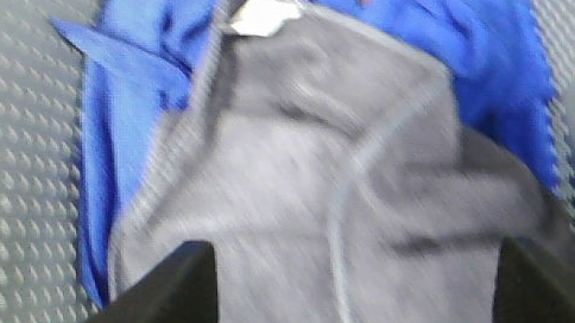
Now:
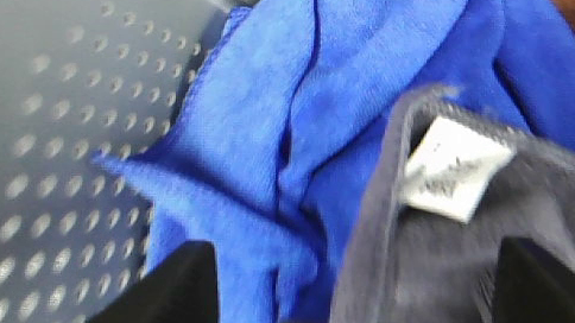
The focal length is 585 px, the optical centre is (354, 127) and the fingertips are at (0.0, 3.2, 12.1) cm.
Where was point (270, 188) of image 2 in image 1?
[158, 42]
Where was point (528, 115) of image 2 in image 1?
out of view
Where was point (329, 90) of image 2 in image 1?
out of view
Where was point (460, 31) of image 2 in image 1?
out of view
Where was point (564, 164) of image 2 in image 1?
[323, 14]
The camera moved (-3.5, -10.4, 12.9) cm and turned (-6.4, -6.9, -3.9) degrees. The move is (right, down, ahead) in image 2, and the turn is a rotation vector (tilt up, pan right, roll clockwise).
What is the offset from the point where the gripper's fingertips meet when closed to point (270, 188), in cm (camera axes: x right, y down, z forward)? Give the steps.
In image 1: (158, 42)
Lens distortion: small
Corrected for the turn = (158, 42) rotated by (6.4, 6.9, 3.9) degrees = (238, -33)
Shift in y = -33 - 188 = -221 px
Pixels from centre = -33 - 127 = -160 px
Depth = (focal length * move down - pixels from centre * move ahead) / shift = (585 * (-10.4) - (-160) * 12.9) / (-221) = (-6084 - (-2064)) / (-221) = -4020 / (-221) = 18.2 cm
Right of the camera = (x - centre x) * depth / focal length = (270 - 354) * 18.2 / 585 = -2.6 cm
Down from the camera = (y - centre y) * depth / focal length = (188 - 127) * 18.2 / 585 = 1.9 cm
From the fingertips = (right, down, depth) - fingertips = (-2.6, 1.9, 18.2) - (0.0, 3.2, 12.1) = (-2.6, -1.3, 6.1) cm
Would closing now pinch that exact spot? no
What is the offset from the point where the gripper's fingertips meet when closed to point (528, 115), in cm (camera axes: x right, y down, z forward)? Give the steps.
In image 1: out of view, so can't triangulate
Depth ≈ 18.9 cm
Right of the camera = (x - centre x) * depth / focal length = (528 - 354) * 18.9 / 585 = 5.6 cm
Down from the camera = (y - centre y) * depth / focal length = (115 - 127) * 18.9 / 585 = -0.4 cm
From the fingertips = (right, down, depth) - fingertips = (5.6, -0.4, 18.9) - (0.0, 3.2, 12.1) = (5.6, -3.6, 6.8) cm
Would closing now pinch that exact spot? no
